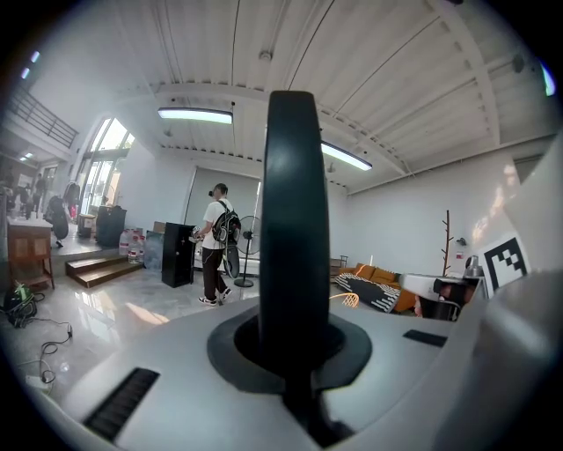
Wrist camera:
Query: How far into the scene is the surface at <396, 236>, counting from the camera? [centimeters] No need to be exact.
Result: 240 cm.
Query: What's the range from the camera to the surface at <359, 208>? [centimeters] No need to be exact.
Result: 350 cm.
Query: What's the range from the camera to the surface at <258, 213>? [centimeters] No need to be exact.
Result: 341 cm.
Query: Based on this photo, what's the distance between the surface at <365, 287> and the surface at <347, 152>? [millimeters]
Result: 2492 mm.
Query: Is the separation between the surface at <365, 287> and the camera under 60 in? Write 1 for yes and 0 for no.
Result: 0
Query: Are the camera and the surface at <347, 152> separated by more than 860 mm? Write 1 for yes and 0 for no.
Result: 1
